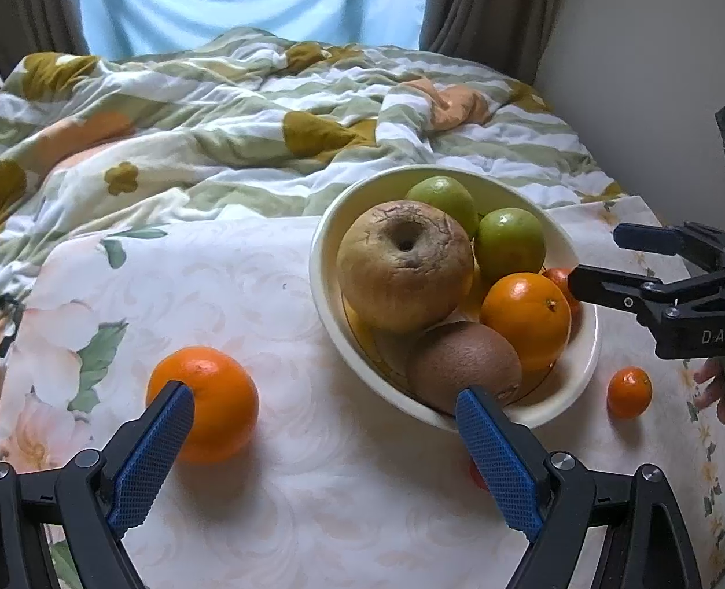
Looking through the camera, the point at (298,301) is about 0.224 m away.
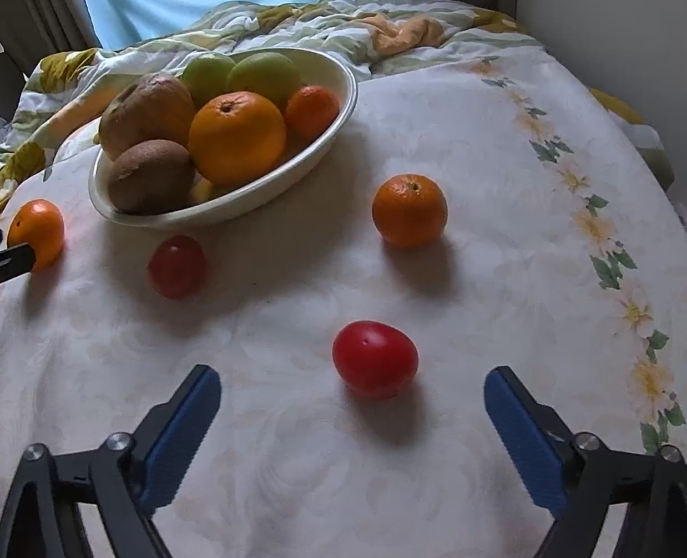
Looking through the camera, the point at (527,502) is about 0.106 m away.
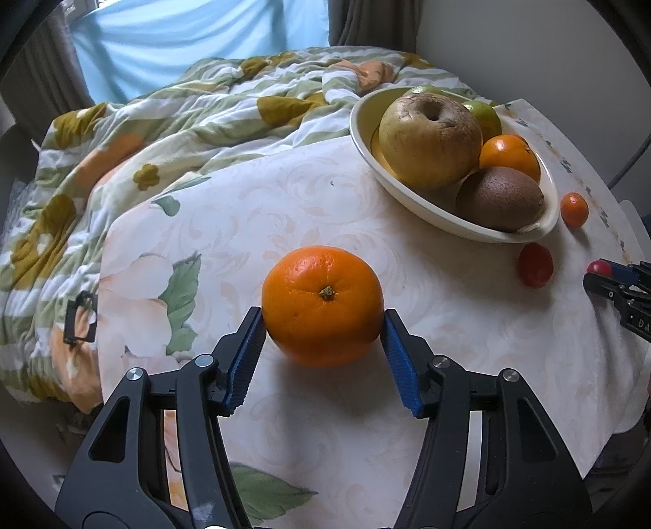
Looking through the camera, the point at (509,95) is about 0.632 m away.
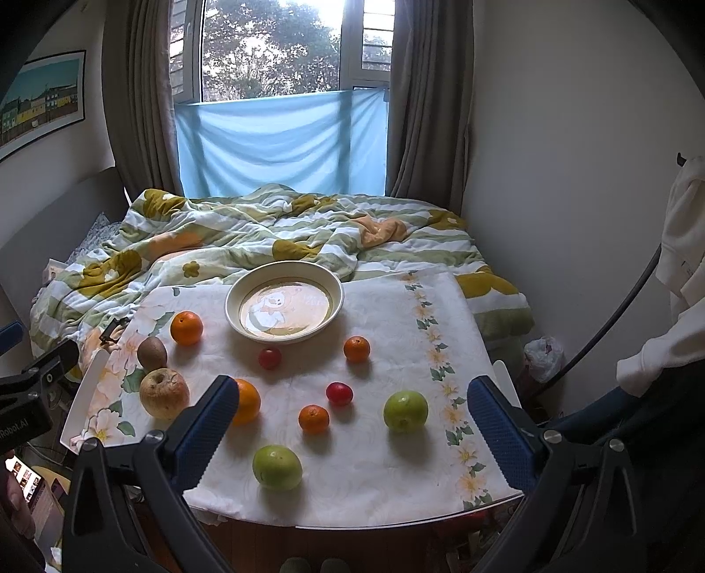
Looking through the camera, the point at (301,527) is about 0.203 m away.
